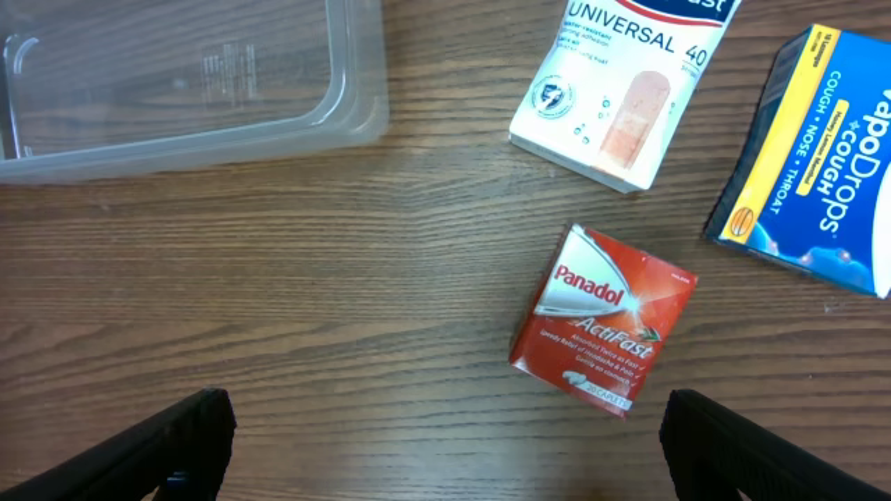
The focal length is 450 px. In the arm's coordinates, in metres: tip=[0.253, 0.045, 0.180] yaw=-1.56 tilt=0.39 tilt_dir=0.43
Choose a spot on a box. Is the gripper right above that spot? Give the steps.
Box: pixel (614, 294)
Where the gripper would land: (493, 281)
Gap right in the image ≈ 0.066 m
Gap up in the image ≈ 0.000 m
Image right, in the arm's axes = (cos(yaw), sin(yaw)) = (cos(-1.56), sin(-1.56)) = (0.011, -1.000)
Image up, in the arm's axes = (-sin(yaw), cos(yaw)) = (1.000, 0.011)
Move = gap right × image right + gap up × image up = 0.066 × (0.011, -1.000) + 0.000 × (1.000, 0.011) = (0.001, -0.066) m
New position = tip + move = (0.253, 0.045) + (0.001, -0.066) = (0.254, -0.021) m
Length of the move = √(0.001² + (-0.066)²) = 0.066 m
Lined up (within 0.02 m)? 0.066 ≥ 0.02, so no
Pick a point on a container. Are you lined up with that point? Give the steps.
Container: pixel (156, 84)
Where the gripper would land: (493, 281)
Gap right in the image ≈ -0.240 m
Gap up in the image ≈ 0.134 m
Image right, in the arm's axes = (cos(yaw), sin(yaw)) = (cos(-1.56), sin(-1.56)) = (0.011, -1.000)
Image up, in the arm's axes = (-sin(yaw), cos(yaw)) = (1.000, 0.011)
Move = gap right × image right + gap up × image up = -0.240 × (0.011, -1.000) + 0.134 × (1.000, 0.011) = (0.131, 0.241) m
New position = tip + move = (0.253, 0.045) + (0.131, 0.241) = (0.384, 0.286) m
Length of the move = √(0.131² + 0.241²) = 0.274 m
Lined up (within 0.02 m)? 0.274 ≥ 0.02, so no
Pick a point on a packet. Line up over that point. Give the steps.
Packet: pixel (627, 61)
Where the gripper would land: (493, 281)
Gap right in the image ≈ 0.066 m
Gap up in the image ≈ 0.117 m
Image right, in the arm's axes = (cos(yaw), sin(yaw)) = (cos(-1.56), sin(-1.56)) = (0.011, -1.000)
Image up, in the arm's axes = (-sin(yaw), cos(yaw)) = (1.000, 0.011)
Move = gap right × image right + gap up × image up = 0.066 × (0.011, -1.000) + 0.117 × (1.000, 0.011) = (0.118, -0.065) m
New position = tip + move = (0.253, 0.045) + (0.118, -0.065) = (0.371, -0.020) m
Length of the move = √(0.118² + (-0.065)²) = 0.135 m
Lined up already (within 0.02 m)? 0.135 ≥ 0.02, so no
